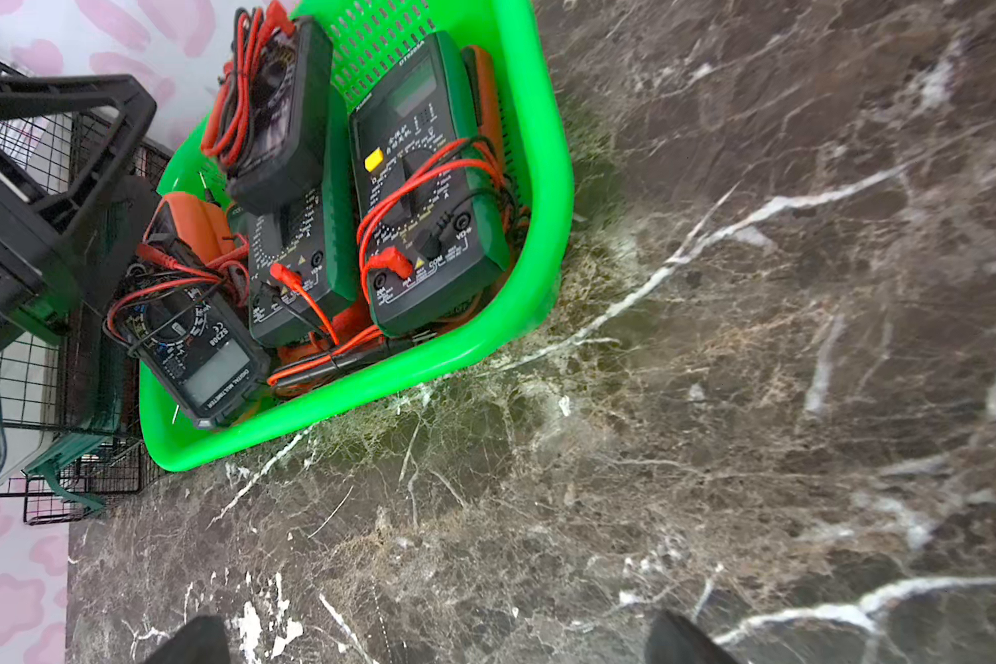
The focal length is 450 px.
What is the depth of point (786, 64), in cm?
22.2
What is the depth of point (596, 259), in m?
0.266
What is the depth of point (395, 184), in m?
0.256
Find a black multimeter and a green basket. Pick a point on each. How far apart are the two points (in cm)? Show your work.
Black multimeter: at (185, 330), depth ≈ 28.9 cm
Green basket: at (375, 24), depth ≈ 30.6 cm
Difference across the image ≈ 23.2 cm
Depth difference = 30.6 - 28.9 = 1.7 cm
Distance = √(difference across the image² + depth difference²) = √(23.2² + 1.7²) = 23.3 cm
